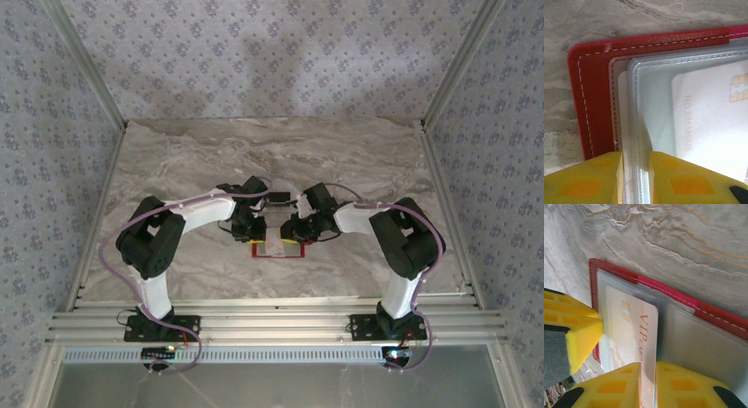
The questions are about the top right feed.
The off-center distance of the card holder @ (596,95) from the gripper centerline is 1.4 centimeters left.
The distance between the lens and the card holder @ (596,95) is 8.0 centimeters.
